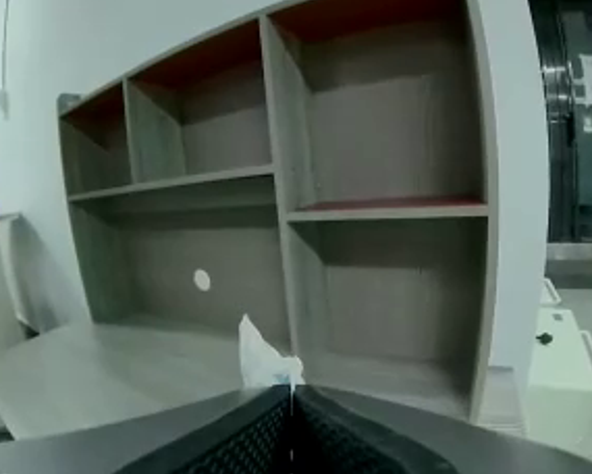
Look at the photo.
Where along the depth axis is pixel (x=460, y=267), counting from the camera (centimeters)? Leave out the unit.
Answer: 43.8
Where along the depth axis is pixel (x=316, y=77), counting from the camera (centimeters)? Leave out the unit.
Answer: 47.2
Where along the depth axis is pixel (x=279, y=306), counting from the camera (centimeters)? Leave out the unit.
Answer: 60.4
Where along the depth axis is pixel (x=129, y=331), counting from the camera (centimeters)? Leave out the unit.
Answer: 69.0
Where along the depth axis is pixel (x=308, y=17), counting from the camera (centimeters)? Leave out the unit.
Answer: 37.6
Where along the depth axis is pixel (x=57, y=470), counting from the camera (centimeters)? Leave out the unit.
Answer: 4.8
